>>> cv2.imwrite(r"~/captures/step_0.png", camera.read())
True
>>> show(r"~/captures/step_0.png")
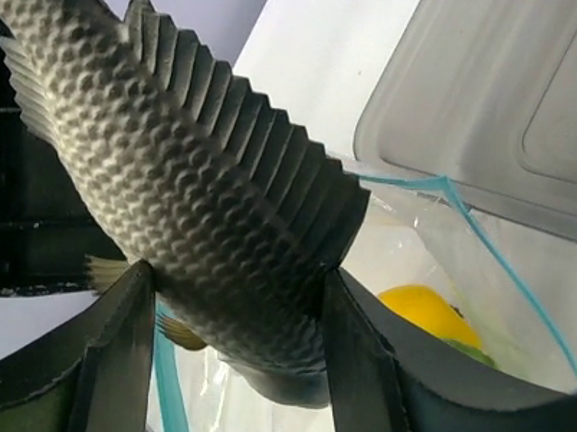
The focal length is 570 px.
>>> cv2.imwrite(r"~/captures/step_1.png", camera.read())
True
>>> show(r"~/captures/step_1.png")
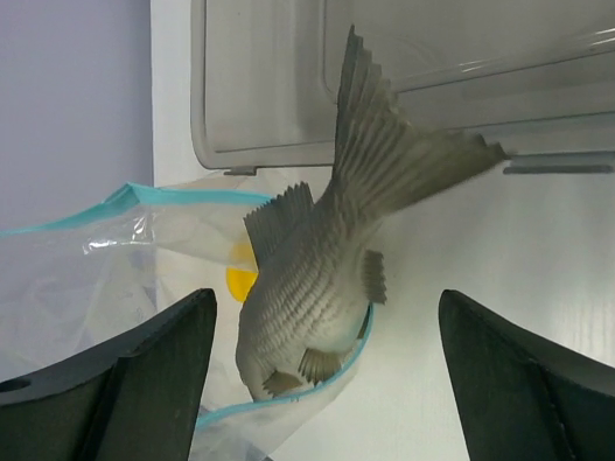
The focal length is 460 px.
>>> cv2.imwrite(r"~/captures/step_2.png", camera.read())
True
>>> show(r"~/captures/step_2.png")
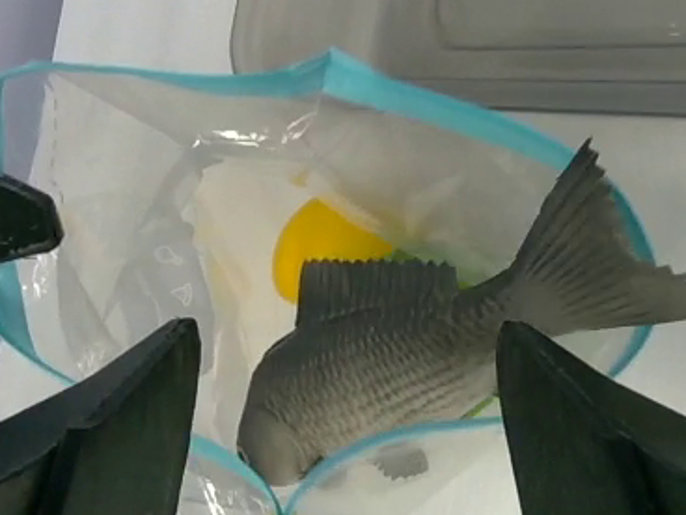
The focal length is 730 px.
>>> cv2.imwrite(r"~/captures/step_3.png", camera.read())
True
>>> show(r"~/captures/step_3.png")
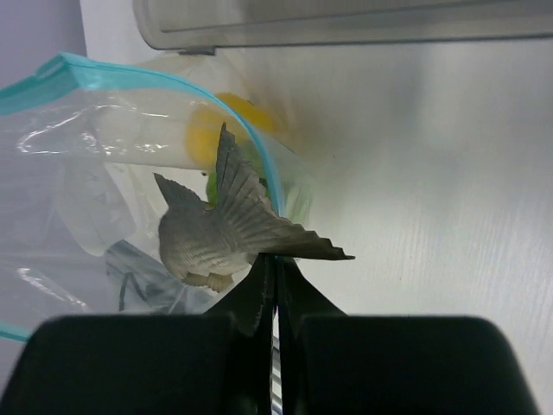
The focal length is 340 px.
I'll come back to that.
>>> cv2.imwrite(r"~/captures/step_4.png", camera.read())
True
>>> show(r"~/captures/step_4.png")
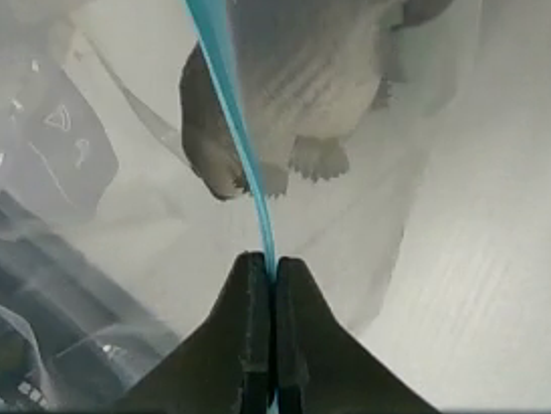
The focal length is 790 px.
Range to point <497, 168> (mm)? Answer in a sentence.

Point <497, 168> sits 319 millimeters from the camera.

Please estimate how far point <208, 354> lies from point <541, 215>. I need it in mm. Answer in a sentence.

In the real scene, point <208, 354> and point <541, 215> are separated by 242 millimeters, point to point.

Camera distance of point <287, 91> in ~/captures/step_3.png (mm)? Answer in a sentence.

The picture puts point <287, 91> in ~/captures/step_3.png at a depth of 301 millimeters.

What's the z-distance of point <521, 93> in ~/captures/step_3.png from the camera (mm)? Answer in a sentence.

Point <521, 93> in ~/captures/step_3.png appears at a camera distance of 189 millimeters.

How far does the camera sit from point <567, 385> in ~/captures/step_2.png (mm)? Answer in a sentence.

Point <567, 385> in ~/captures/step_2.png is at a depth of 106 millimeters.

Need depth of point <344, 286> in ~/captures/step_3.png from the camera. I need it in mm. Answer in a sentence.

Point <344, 286> in ~/captures/step_3.png appears at a camera distance of 304 millimeters.

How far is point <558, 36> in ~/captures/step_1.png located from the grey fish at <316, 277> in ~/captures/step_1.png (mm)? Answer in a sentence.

The vector from point <558, 36> in ~/captures/step_1.png to the grey fish at <316, 277> in ~/captures/step_1.png has a length of 186 millimeters.

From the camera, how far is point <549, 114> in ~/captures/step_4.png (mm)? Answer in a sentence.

Along the camera's viewing axis, point <549, 114> in ~/captures/step_4.png is 302 millimeters out.

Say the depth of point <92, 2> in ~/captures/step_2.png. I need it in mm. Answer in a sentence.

The camera sees point <92, 2> in ~/captures/step_2.png at a depth of 678 millimeters.

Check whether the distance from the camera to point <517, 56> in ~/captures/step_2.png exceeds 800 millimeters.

Nope

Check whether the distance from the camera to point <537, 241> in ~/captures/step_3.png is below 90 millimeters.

Nope

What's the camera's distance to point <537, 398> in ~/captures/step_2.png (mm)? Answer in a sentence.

The camera sees point <537, 398> in ~/captures/step_2.png at a depth of 118 millimeters.

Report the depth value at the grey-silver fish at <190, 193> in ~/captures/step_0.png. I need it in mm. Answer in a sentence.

The depth of the grey-silver fish at <190, 193> in ~/captures/step_0.png is 127 millimeters.

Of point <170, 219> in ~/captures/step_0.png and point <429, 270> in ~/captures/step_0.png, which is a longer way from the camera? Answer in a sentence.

Of point <170, 219> in ~/captures/step_0.png and point <429, 270> in ~/captures/step_0.png, the more distant from the viewpoint is point <429, 270> in ~/captures/step_0.png.

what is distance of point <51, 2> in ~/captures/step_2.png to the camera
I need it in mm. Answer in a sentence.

From where the picture was taken, point <51, 2> in ~/captures/step_2.png is about 754 millimeters away.

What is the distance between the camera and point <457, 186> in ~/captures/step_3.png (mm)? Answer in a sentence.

The range from the camera to point <457, 186> in ~/captures/step_3.png is 222 millimeters.

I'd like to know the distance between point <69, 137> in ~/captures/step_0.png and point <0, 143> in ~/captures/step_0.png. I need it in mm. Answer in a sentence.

In the real scene, point <69, 137> in ~/captures/step_0.png and point <0, 143> in ~/captures/step_0.png are separated by 76 millimeters, point to point.

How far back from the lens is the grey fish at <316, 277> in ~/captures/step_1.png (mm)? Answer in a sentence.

The camera sees the grey fish at <316, 277> in ~/captures/step_1.png at a depth of 168 millimeters.

